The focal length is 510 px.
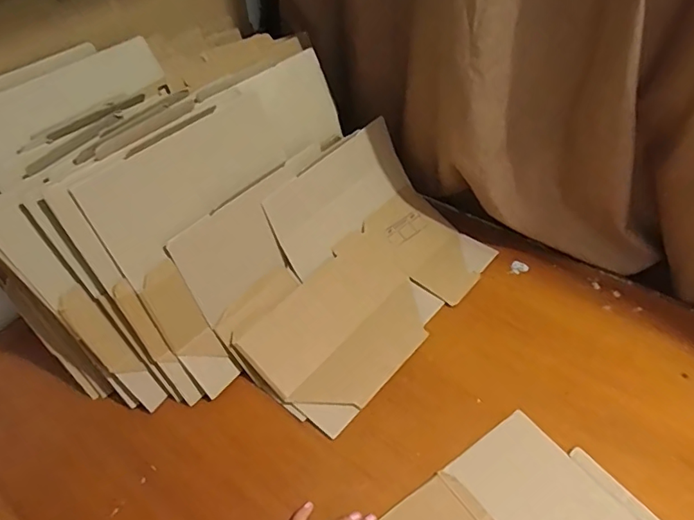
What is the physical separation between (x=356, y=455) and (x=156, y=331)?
28.2cm

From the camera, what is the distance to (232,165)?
0.618m

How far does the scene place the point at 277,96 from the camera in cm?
66.4

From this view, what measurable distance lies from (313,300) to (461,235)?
10.83 inches

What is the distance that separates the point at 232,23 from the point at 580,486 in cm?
79.1

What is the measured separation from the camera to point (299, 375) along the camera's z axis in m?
0.653

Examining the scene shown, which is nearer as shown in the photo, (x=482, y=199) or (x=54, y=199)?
(x=54, y=199)

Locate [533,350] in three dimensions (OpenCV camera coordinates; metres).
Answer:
(0.247, 0.120, 0.703)

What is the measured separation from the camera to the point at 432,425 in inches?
24.85

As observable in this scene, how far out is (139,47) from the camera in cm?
61.8

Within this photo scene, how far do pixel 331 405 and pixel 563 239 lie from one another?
1.427 ft

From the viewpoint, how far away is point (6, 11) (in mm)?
518

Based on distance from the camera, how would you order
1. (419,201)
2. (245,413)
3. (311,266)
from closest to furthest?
(245,413) → (311,266) → (419,201)

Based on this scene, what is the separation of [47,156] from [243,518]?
17.55 inches

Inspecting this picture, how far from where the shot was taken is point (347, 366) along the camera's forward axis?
670mm

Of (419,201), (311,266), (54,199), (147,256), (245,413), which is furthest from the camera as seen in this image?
(419,201)

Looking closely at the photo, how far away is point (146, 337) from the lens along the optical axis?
23.52 inches

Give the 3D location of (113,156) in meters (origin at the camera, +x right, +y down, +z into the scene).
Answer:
(-0.255, -0.113, 0.537)

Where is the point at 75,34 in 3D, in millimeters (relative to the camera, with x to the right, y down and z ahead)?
(-329, -273, 593)

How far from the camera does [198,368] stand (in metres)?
0.639

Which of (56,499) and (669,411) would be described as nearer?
(56,499)

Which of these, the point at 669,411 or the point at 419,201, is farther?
the point at 419,201

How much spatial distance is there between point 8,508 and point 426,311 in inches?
22.28
